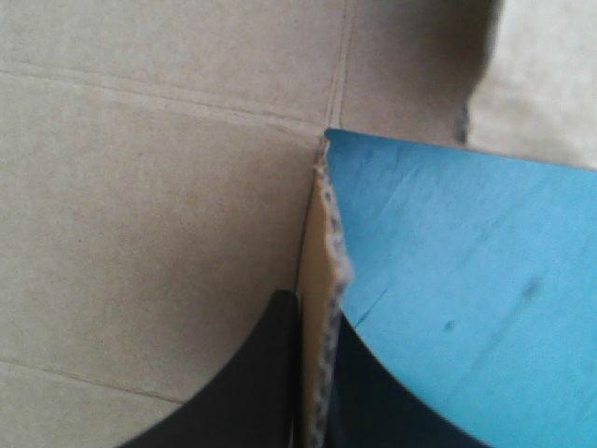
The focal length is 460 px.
Q1. If I'm looking through this camera, how far away is the point at 395,365 (millimetres)?
A1. 196

Q2. quick q: the point at 384,314 under 100mm from the cam? (yes/no)
A2. No.

Q3. Estimate the distance from the camera to the point at 423,288. Report lengths in millimetres.
A3. 192

Q4. Check which of the point at 405,404 and the point at 487,188 is farther from the camera.
A4. point at 487,188

